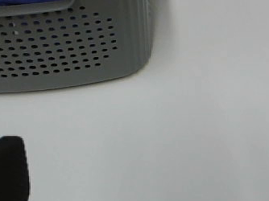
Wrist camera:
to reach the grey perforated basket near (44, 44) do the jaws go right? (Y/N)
N
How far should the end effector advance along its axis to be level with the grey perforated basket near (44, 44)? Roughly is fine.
about 25cm
